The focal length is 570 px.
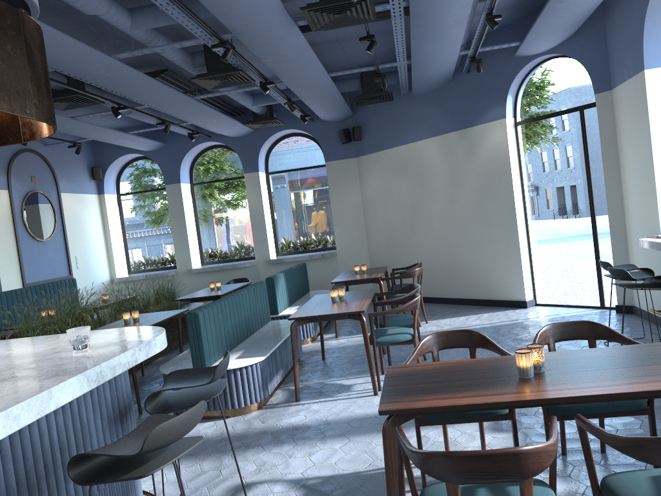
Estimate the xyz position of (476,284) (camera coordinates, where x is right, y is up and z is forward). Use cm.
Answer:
(223, -56, 877)

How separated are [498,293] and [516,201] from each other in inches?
54.9

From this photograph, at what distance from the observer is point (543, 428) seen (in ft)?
12.7

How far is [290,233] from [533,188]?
5019 millimetres

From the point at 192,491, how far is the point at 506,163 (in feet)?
20.3

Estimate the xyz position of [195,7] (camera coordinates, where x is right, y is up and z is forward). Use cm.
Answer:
(-123, 218, 519)

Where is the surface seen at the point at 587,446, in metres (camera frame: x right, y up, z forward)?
(0.97, -0.75, 2.17)

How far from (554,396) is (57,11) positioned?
5578 mm

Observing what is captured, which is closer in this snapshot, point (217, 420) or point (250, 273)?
point (217, 420)

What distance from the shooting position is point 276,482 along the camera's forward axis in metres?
3.55

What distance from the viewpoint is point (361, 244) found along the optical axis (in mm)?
10726

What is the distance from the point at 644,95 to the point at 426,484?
474 centimetres

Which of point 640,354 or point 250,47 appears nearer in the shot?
point 640,354

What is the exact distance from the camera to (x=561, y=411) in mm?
2977

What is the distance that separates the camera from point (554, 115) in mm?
7584

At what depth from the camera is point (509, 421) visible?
4.05m

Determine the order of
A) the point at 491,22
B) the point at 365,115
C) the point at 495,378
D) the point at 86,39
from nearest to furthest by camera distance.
1. the point at 495,378
2. the point at 491,22
3. the point at 86,39
4. the point at 365,115

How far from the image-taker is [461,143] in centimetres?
864

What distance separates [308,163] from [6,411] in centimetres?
973

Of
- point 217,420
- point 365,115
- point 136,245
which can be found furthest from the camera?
point 136,245

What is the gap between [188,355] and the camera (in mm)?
5560

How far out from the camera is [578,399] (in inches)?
89.2

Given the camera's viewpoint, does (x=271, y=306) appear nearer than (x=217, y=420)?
No
